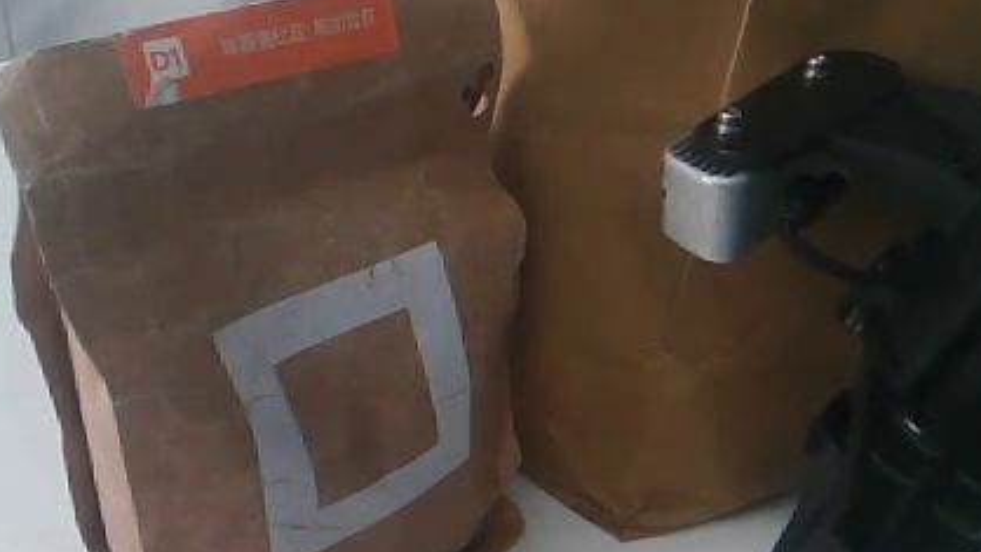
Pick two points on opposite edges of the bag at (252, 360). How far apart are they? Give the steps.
Actual span ~ 11.6 cm
Edge pixels: (54, 400), (512, 308)
Span in the image = sqrt((512 - 54)**2 + (400 - 308)**2) = 467 px
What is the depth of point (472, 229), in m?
0.286
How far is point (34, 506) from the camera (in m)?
0.353
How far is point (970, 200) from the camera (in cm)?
23.7
